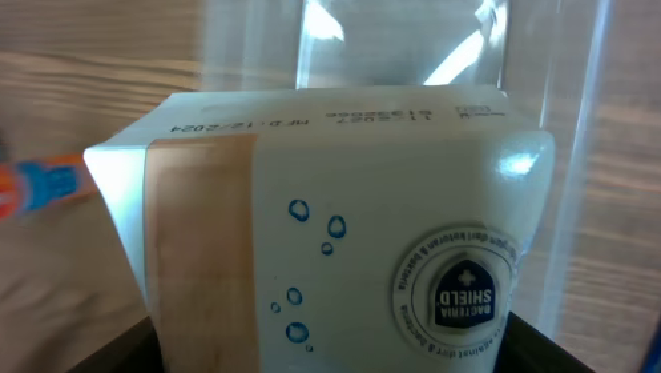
Query: Depth estimate for the surface at (x=256, y=349), please.
Result: 6.9 cm.
Query: What's the length of the vector from the surface at (x=412, y=3) to the surface at (x=452, y=319)?
Result: 20.9 cm.
Query: Guess how far the surface at (x=326, y=0) is from the lens.
Result: 24.1 cm.
